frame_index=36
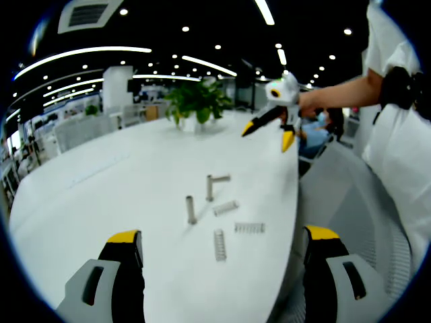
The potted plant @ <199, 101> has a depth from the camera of 67.0 centimeters.
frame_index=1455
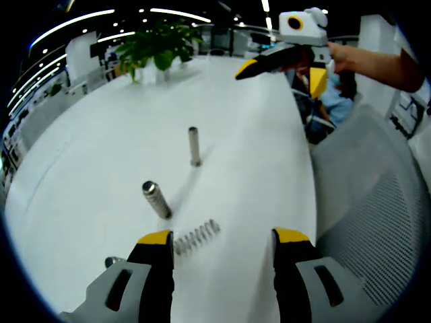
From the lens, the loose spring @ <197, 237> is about 13.4 centimeters away.
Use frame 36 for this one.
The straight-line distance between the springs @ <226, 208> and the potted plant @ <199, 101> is 58.0 centimeters.
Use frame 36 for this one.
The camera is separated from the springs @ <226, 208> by 27.7 centimeters.
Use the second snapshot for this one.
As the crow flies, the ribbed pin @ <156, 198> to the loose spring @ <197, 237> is 5.9 centimeters.
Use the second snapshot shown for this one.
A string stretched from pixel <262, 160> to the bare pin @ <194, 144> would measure 10.8 centimeters.
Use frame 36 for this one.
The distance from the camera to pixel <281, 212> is 26.5 centimeters.
